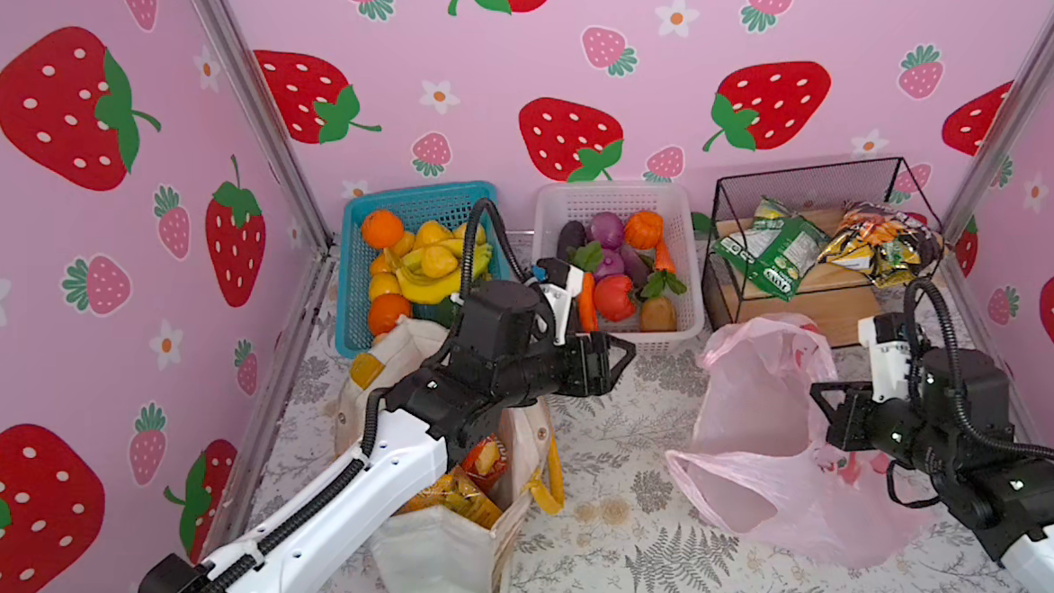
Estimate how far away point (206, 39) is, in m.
0.930
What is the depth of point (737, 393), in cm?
94.5
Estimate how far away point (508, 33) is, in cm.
96.4
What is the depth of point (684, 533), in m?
0.887
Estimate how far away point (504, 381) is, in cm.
62.9
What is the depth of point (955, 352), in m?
0.554
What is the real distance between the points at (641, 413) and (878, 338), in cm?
41.3
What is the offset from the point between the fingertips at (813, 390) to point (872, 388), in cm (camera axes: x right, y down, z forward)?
2.9, -1.5, -9.9
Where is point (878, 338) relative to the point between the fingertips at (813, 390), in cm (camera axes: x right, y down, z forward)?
4.0, -6.6, -8.7
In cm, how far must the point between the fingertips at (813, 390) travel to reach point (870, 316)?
12.2
